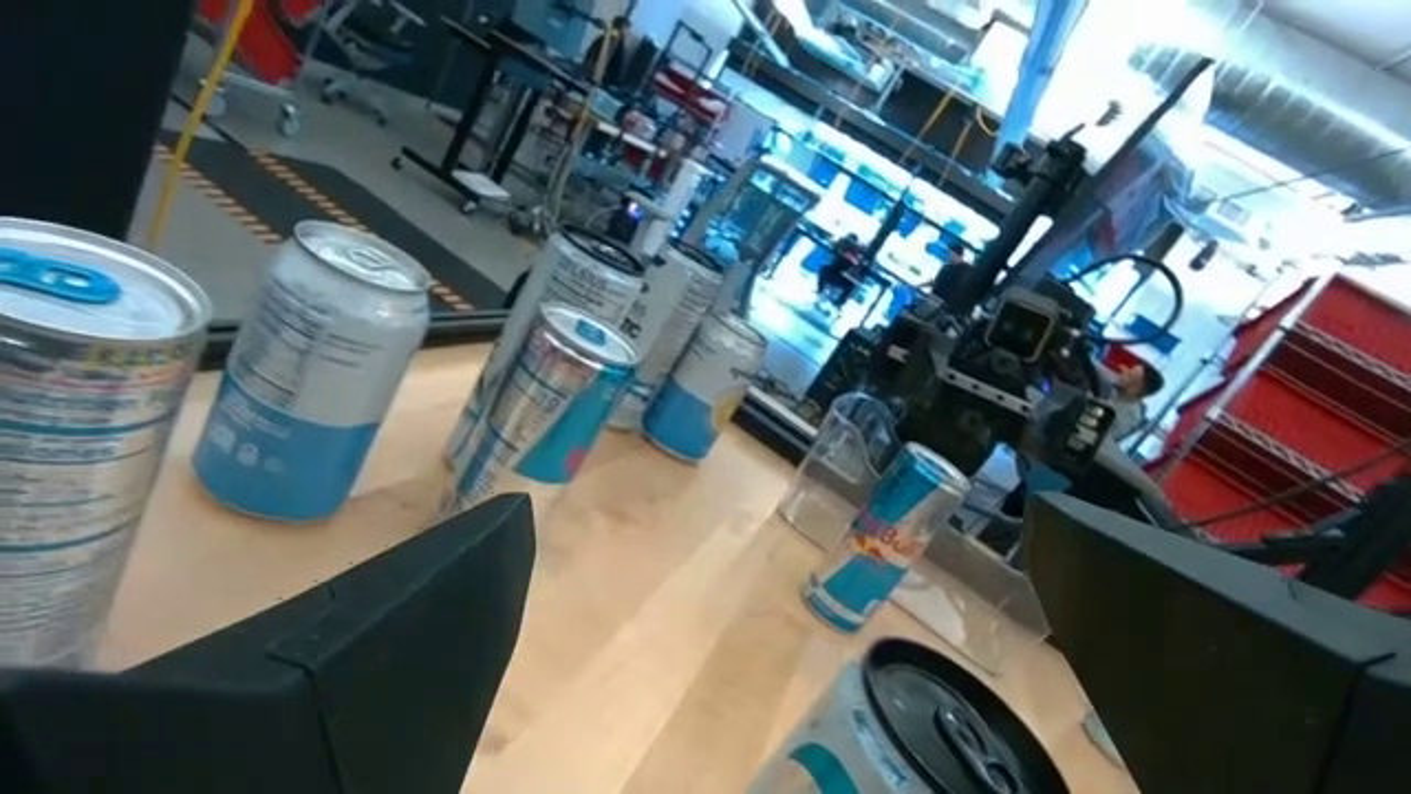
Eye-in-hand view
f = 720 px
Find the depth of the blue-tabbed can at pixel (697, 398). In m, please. 0.60 m
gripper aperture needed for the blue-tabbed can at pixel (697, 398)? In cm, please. 6 cm
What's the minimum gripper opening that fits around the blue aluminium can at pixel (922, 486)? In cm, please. 5 cm
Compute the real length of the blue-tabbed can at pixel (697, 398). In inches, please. 5 in
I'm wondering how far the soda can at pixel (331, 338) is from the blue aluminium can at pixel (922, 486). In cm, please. 37 cm
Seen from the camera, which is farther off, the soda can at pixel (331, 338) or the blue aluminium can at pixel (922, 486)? the blue aluminium can
